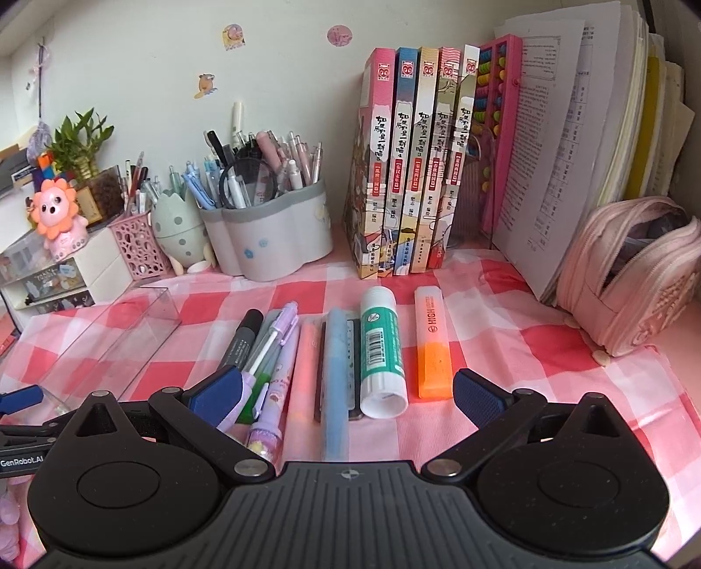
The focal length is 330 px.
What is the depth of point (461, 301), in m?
0.274
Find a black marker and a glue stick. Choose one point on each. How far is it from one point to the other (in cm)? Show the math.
Black marker: at (237, 352), depth ≈ 23.9 cm
Glue stick: at (383, 388), depth ≈ 18.6 cm
Difference across the image ≈ 10.7 cm
Depth difference = 23.9 − 18.6 = 5.3 cm
Total distance = √(difference across the image² + depth difference²) = √(10.7² + 5.3²) = 11.9 cm
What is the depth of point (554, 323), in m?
0.236
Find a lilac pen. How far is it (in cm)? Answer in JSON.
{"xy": [266, 435], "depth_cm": 17.9}
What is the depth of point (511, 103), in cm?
28.5
